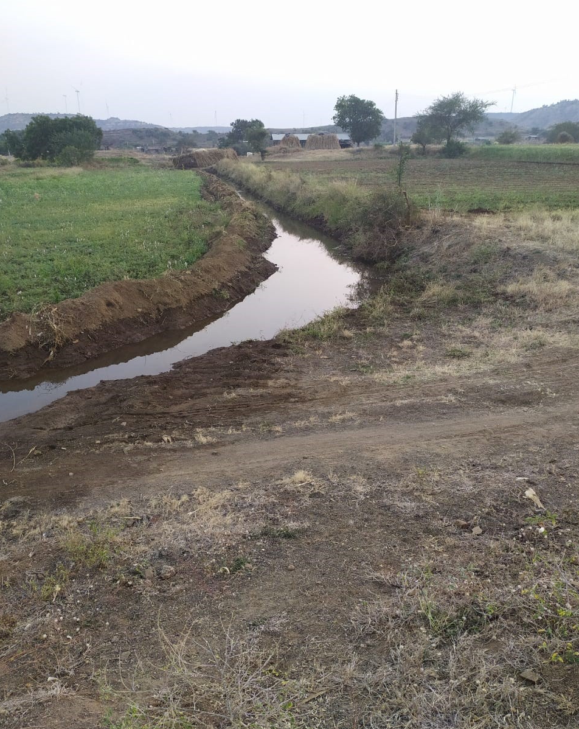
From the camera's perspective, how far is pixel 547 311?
1172 centimetres

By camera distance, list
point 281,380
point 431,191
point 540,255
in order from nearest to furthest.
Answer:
point 281,380 < point 540,255 < point 431,191

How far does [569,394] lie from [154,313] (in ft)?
33.5

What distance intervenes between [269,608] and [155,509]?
2184 millimetres

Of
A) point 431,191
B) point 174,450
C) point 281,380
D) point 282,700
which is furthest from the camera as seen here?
point 431,191

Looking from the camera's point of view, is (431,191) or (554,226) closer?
(554,226)

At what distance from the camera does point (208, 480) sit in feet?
21.1

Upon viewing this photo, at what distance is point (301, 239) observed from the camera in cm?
2410

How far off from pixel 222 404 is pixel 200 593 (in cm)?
456

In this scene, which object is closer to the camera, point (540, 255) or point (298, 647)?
point (298, 647)

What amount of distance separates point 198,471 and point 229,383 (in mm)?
3171

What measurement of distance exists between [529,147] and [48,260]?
51.6 m

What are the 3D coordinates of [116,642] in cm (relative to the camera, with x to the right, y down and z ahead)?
(-147, 235, 400)

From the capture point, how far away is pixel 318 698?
3391 millimetres

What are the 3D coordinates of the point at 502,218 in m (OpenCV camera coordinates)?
(8.40, -5.76, 18.65)

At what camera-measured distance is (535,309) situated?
470 inches

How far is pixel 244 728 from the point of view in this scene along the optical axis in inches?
125

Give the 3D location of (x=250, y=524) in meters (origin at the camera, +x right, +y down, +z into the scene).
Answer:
(-0.45, 1.84, 5.41)

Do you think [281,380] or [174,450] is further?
[281,380]

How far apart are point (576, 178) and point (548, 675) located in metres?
36.0

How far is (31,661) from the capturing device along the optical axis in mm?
3833

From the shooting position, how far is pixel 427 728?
3111 millimetres

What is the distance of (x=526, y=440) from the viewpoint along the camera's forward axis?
6833 mm
